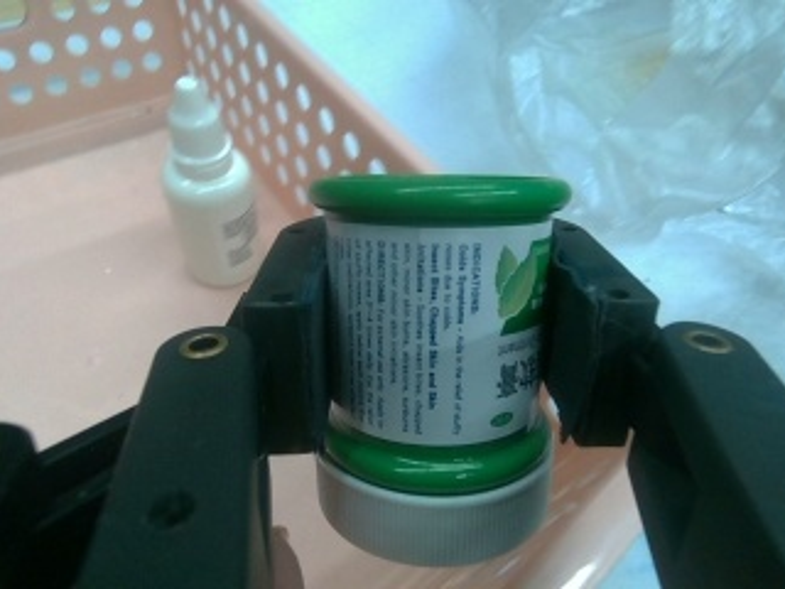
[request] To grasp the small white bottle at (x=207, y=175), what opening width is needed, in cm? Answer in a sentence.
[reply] To grasp the small white bottle at (x=207, y=175), the gripper must open about 3.0 cm.
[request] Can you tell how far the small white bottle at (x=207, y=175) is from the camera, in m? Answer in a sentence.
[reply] The small white bottle at (x=207, y=175) is at a depth of 0.177 m.
